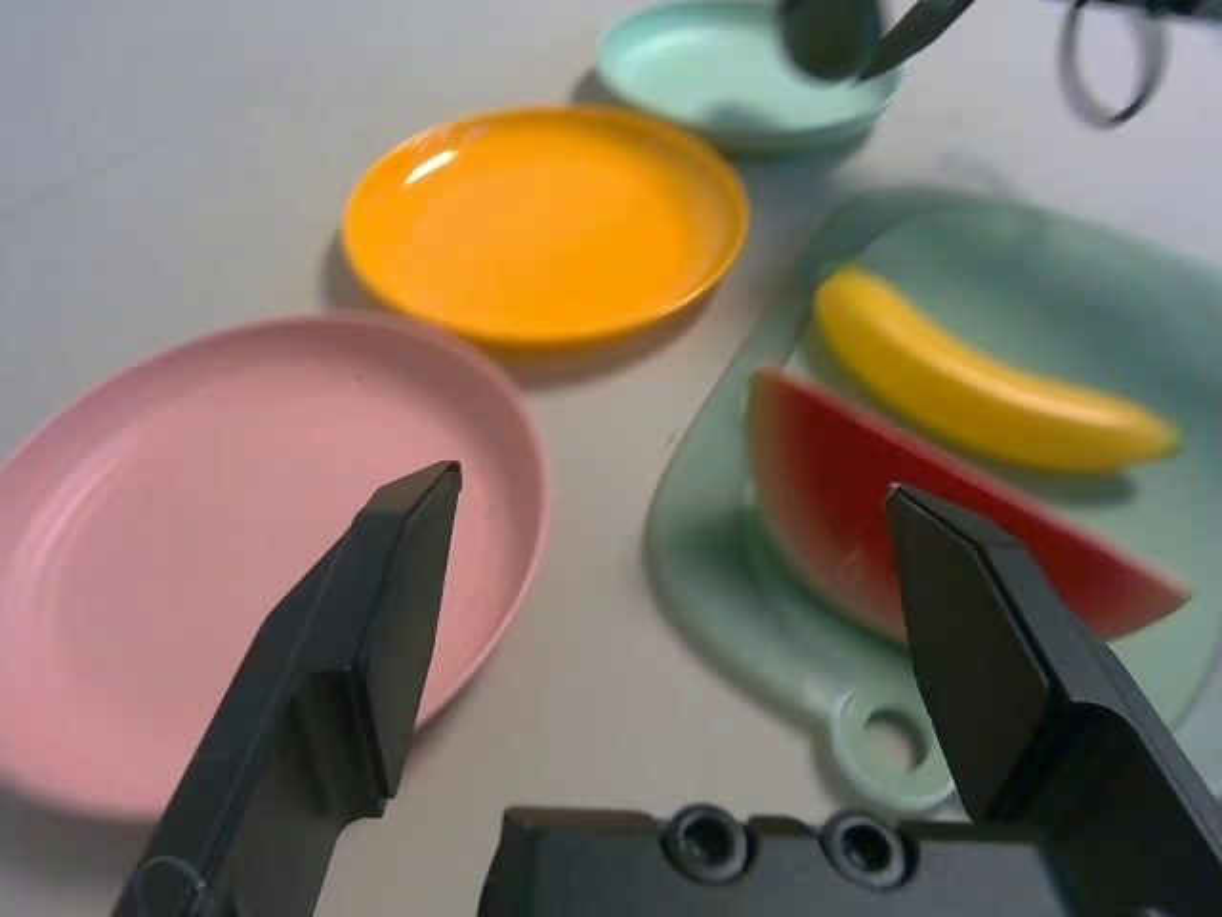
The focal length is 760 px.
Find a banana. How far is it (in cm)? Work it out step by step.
Pixel: (1003, 411)
Edge pixels: (816, 310), (1127, 465)
Span in pixels = sqrt((1127 - 816)^2 + (465 - 310)^2) = 347 px
True span: about 12.1 cm
Distance from the camera = focal length * true span / span in pixels = 760 * 12.1 / 347 = 26.5 cm
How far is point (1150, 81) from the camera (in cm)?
45.8
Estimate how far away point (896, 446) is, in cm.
19.9
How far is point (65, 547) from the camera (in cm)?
24.8
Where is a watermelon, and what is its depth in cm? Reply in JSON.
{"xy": [829, 459], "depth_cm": 20.9}
